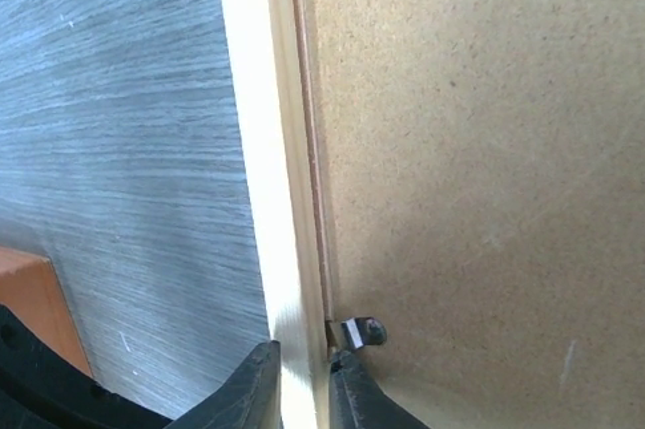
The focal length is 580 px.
- distance gripper fingertips→the wood strip at (281, 233), in mm? Leave out the unit.
= 34
